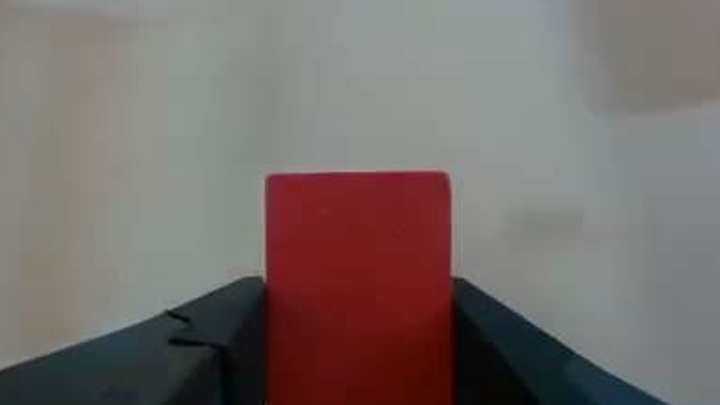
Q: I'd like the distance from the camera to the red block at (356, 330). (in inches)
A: 3.7
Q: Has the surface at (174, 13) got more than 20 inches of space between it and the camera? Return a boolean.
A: false
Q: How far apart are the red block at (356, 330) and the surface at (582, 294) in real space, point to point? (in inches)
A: 2.9
